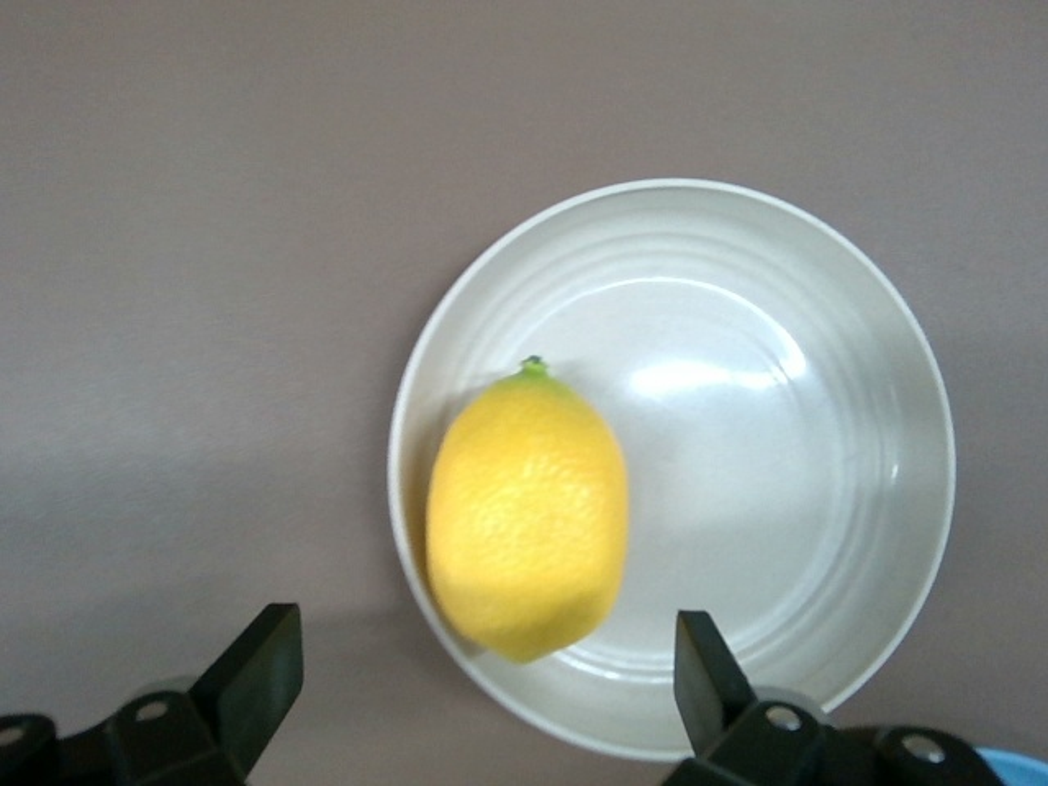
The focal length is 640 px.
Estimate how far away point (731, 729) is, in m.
0.10
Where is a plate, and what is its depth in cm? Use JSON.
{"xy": [786, 492], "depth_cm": 23.7}
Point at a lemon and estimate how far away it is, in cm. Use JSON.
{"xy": [528, 516], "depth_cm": 17.4}
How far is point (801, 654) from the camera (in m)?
0.23
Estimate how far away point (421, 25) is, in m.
0.23
